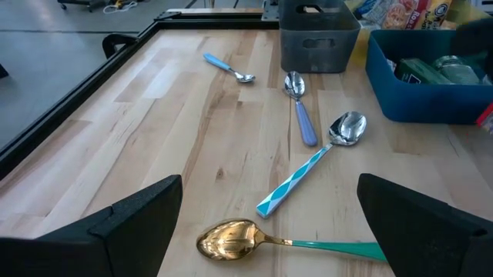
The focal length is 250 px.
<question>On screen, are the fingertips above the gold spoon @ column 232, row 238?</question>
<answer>Yes.</answer>
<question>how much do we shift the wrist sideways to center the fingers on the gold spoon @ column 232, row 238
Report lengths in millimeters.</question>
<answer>That's 26 mm to the left.</answer>
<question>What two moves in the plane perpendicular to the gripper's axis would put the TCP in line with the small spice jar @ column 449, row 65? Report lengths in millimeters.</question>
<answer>The gripper should go 290 mm to the right and 36 mm up.</answer>
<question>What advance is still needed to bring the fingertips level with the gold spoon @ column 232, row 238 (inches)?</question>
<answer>Roughly 3.6 in.</answer>
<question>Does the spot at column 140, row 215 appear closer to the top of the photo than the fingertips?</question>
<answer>No.</answer>
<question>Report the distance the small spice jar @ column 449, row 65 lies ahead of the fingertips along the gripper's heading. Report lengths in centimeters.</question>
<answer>29.1 cm forward.</answer>
